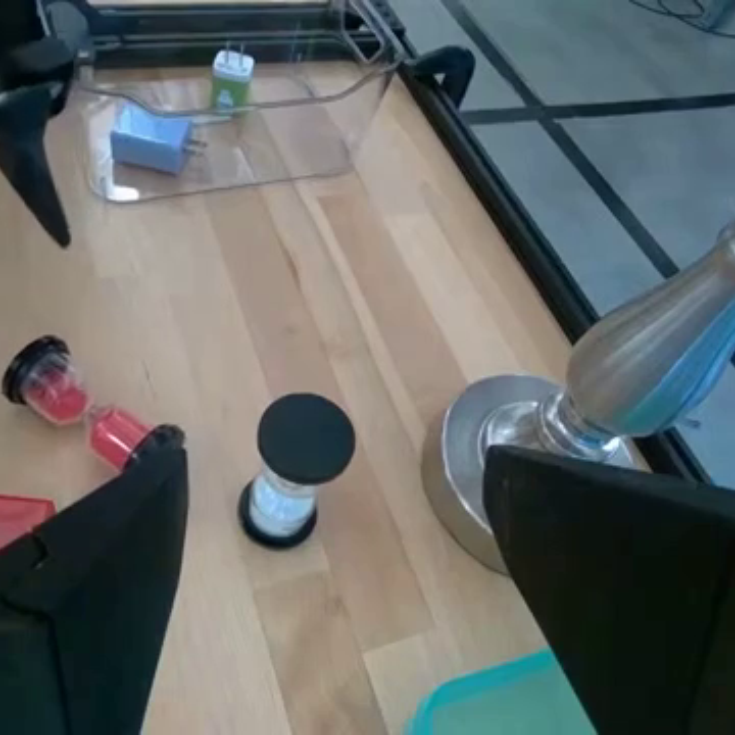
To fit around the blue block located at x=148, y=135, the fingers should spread 3.9 cm.
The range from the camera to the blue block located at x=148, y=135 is 51.4 cm.
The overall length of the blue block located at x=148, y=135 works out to 5.6 cm.
